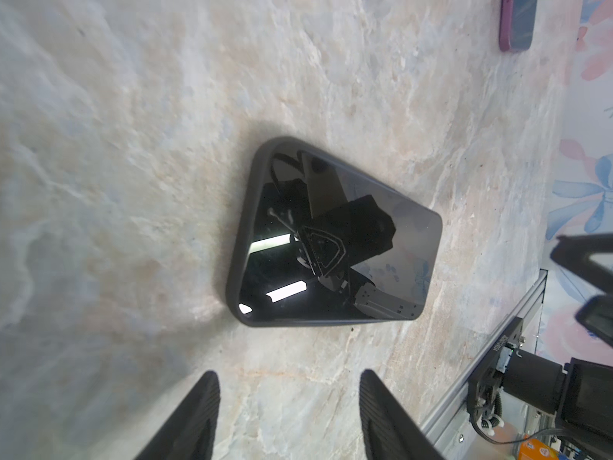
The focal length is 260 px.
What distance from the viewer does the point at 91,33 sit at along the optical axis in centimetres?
6.9

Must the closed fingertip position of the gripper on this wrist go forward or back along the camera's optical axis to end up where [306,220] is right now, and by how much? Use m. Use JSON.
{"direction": "forward", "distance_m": 0.025}

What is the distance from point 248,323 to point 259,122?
78 millimetres

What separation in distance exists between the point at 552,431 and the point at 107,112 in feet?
1.704

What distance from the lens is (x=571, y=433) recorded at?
1.052 feet

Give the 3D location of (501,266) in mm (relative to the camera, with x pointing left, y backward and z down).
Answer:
(-261, -363, 46)

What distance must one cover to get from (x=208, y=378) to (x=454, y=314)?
0.889ft

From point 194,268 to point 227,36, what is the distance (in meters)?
0.081

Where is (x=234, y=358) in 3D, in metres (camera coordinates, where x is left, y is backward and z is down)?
(0.032, -0.111, 0.053)

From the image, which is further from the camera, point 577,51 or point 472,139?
point 577,51

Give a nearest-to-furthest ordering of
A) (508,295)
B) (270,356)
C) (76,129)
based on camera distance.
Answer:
(76,129) → (270,356) → (508,295)

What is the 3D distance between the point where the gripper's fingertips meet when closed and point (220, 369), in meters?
0.033

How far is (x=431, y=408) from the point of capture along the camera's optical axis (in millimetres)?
272

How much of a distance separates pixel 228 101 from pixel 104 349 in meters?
0.091

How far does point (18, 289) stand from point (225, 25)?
101 mm

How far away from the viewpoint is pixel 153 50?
79 millimetres

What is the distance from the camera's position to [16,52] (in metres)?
0.060

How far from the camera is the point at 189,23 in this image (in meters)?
0.085

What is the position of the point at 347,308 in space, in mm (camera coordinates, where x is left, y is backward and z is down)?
(-22, -143, 41)

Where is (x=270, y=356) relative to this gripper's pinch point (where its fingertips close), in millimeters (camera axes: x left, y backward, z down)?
(11, -32, 6)

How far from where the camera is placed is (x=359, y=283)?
0.146m

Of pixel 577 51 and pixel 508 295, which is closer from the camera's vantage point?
pixel 508 295

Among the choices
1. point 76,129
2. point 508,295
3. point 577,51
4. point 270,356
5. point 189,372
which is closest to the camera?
point 76,129

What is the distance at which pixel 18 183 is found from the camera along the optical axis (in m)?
0.063

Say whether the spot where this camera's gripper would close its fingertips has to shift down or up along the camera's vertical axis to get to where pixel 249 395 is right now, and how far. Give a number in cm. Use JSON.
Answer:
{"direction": "down", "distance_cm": 2.1}

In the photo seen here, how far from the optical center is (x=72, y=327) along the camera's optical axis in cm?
7.3

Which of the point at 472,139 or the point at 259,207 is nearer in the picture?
the point at 259,207
